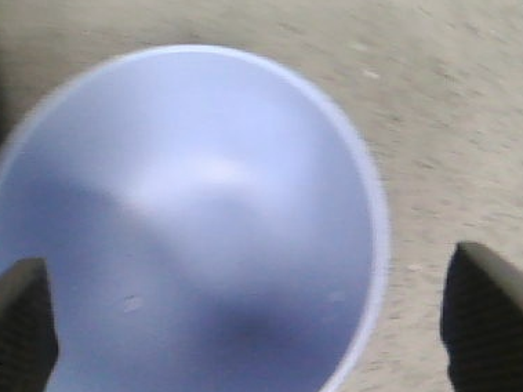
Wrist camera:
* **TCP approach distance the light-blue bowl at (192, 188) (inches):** 6.9
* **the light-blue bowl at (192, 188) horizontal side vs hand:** left
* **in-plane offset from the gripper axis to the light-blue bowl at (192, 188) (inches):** left 1.0, then down 2.6
